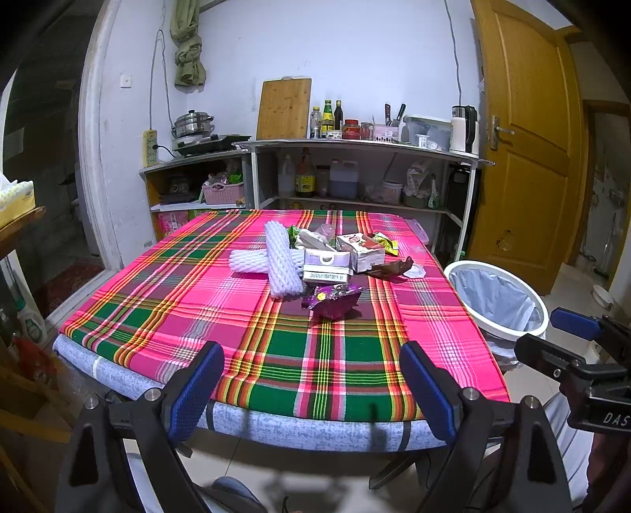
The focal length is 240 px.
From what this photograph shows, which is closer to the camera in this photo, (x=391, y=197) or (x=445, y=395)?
(x=445, y=395)

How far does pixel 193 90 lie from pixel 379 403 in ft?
6.599

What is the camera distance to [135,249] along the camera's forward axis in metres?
1.149

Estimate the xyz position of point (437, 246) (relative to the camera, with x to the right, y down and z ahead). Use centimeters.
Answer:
(80.1, -18.7, 140.4)

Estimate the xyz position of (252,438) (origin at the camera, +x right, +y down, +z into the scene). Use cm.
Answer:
(-5.0, 13.5, 16.5)

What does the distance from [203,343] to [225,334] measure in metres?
0.027

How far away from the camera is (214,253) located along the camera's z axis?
1.406ft

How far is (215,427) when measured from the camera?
166 millimetres

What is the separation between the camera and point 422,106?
3.525 ft

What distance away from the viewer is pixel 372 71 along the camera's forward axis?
3.373 feet

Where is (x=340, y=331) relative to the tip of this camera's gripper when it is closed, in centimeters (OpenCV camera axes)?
(3.0, 2.5, 12.3)

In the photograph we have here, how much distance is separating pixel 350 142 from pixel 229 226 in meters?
0.650

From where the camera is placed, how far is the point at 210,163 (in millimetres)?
1181

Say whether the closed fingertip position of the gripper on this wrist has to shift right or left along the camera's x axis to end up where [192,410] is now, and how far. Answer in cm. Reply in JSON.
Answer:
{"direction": "left", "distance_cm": 4.3}

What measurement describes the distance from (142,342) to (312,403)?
20.5cm

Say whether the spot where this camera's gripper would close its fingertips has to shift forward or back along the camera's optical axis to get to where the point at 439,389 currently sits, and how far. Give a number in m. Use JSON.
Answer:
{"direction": "back", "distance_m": 0.059}

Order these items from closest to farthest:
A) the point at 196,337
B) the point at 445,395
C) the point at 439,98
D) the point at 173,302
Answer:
the point at 445,395, the point at 196,337, the point at 173,302, the point at 439,98

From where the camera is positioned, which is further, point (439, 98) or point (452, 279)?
point (439, 98)

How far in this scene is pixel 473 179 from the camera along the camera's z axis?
84.4 centimetres

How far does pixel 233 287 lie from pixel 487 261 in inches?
53.41

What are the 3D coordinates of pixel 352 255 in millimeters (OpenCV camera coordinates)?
(61, -32, 364)

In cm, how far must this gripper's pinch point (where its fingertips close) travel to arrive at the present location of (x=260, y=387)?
9.1

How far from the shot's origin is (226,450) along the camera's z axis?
1.745 ft

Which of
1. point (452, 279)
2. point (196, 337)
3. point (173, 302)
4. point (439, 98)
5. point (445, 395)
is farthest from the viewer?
point (439, 98)

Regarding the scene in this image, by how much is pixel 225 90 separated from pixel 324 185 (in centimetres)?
100.0

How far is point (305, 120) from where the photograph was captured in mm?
1206

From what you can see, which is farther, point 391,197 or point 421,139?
point 391,197
